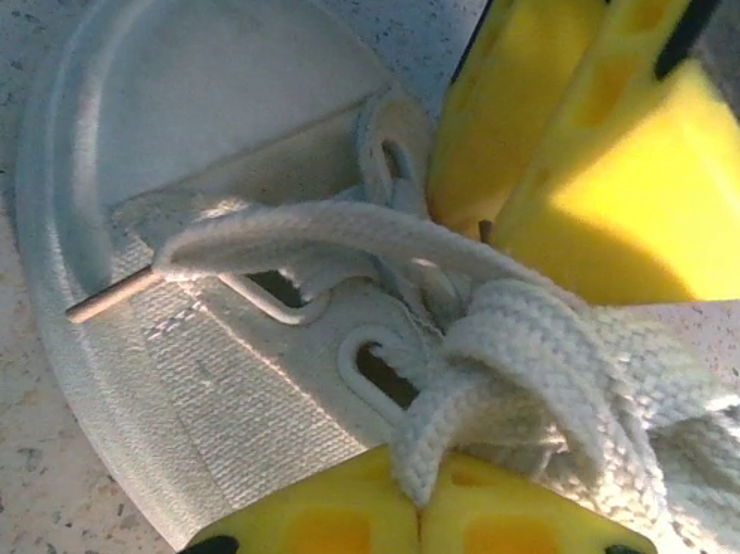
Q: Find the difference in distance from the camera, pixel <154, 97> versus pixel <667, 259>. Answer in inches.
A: 1.4 in
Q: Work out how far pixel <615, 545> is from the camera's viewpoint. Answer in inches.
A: 2.4 in
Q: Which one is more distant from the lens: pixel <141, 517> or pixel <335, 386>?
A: pixel <141, 517>
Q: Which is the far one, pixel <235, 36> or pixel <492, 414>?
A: pixel <235, 36>
